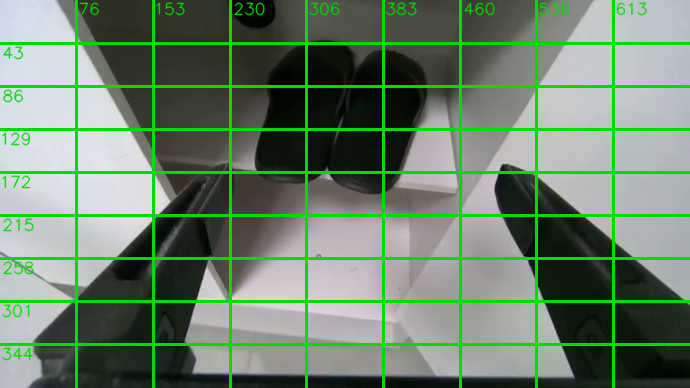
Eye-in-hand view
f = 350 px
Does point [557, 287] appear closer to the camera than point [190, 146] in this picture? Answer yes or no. yes
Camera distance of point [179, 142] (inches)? 13.6
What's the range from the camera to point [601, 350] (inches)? 3.0
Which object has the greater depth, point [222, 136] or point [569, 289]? point [222, 136]
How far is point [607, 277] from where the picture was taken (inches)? 3.0
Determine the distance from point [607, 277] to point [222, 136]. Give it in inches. 13.4
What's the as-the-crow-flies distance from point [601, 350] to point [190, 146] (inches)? 13.7
